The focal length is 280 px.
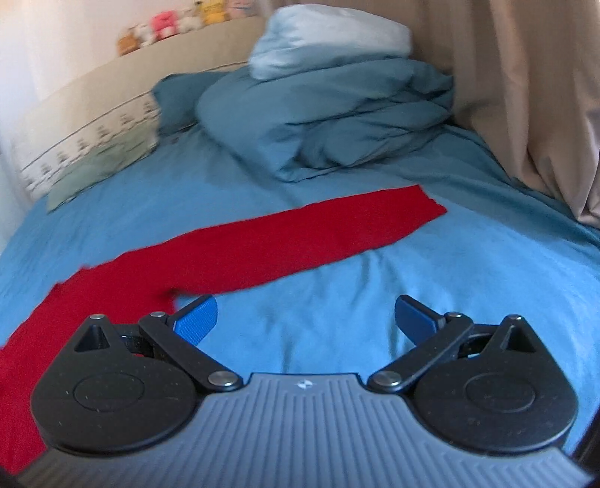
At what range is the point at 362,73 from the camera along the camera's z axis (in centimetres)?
46.5

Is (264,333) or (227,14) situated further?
(227,14)

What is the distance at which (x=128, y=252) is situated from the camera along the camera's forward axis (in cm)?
43.8

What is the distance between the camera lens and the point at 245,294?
12.51 inches

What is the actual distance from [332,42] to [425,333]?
55.5 cm

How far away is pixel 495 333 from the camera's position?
0.226 ft

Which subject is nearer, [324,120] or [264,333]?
[264,333]

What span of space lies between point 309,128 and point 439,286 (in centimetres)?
34.0

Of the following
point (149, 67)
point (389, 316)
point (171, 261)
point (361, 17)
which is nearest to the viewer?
point (389, 316)

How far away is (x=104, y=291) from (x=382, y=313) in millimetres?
414

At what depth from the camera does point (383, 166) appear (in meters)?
0.502

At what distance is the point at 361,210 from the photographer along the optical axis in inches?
15.33

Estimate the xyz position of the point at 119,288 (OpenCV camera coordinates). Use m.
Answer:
(-0.289, 0.082, 0.359)

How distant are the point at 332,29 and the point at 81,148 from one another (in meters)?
1.471

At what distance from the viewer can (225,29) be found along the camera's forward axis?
4.053 feet

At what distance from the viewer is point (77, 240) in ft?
1.840

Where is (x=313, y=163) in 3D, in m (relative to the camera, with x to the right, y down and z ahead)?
(0.016, -0.132, 0.490)

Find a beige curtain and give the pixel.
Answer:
(525, 94)
